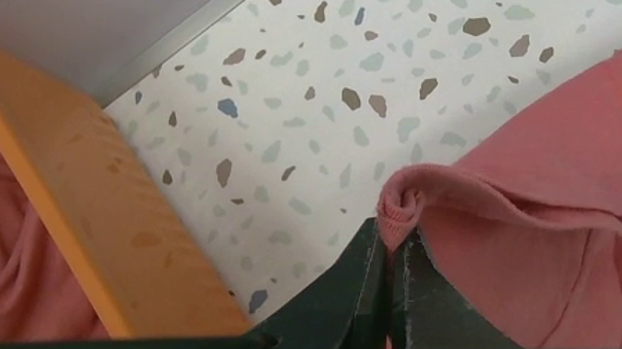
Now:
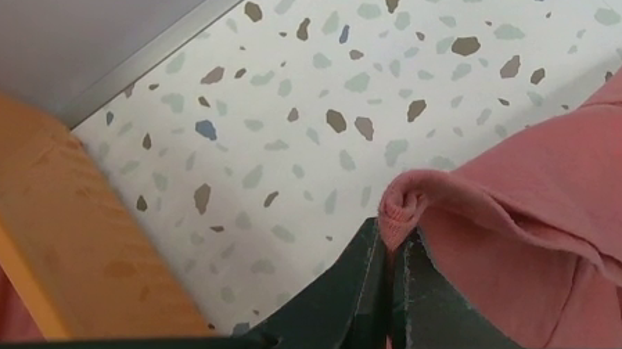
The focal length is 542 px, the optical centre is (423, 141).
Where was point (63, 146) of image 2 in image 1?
[95, 123]
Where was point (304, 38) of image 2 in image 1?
[321, 20]
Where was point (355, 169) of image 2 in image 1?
[369, 145]
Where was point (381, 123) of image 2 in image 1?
[394, 101]
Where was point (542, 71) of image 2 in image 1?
[551, 49]
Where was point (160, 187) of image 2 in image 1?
[184, 162]
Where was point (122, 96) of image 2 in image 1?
[150, 76]
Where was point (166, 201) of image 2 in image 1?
[190, 175]
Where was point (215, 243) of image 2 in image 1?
[235, 214]
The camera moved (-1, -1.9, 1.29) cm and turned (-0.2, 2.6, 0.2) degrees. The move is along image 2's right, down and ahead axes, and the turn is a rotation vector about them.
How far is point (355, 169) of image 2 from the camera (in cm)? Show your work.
Match in image 1: (369, 145)
Lens distortion: small
Corrected for the turn = (369, 145) rotated by (0.2, -2.6, -0.2) degrees = (344, 143)
Shift in y = 143 - 169 = -26 px
Pixels from centre = 143 - 141 = 2 px
Depth = (focal length * move down - pixels from centre * move ahead) / shift = (542 * (-1.9) - 2 * 1.29) / (-26) = (-1029.8 - 2.58) / (-26) = -1032.38 / (-26) = 39.7 cm
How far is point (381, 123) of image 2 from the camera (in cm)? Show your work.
Match in image 1: (394, 101)
Lens distortion: small
Corrected for the turn = (394, 101) rotated by (0.2, -2.6, -0.2) degrees = (369, 99)
Shift in y = 99 - 123 = -24 px
Pixels from centre = 99 - 141 = -42 px
Depth = (focal length * move down - pixels from centre * move ahead) / shift = (542 * (-1.9) - (-42) * 1.29) / (-24) = (-1029.8 - (-54.18)) / (-24) = -975.62 / (-24) = 40.7 cm
